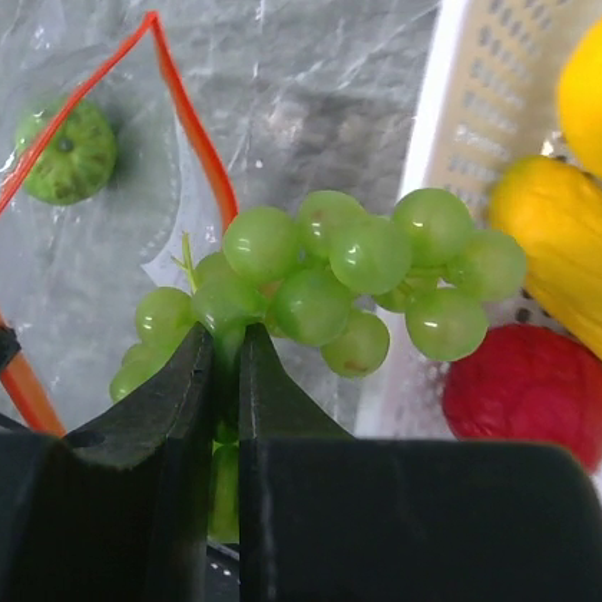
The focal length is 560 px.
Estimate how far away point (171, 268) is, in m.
0.393
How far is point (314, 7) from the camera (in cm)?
31.3
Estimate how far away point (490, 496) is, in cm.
3.2
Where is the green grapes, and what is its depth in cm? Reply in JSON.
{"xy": [341, 270], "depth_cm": 12.8}
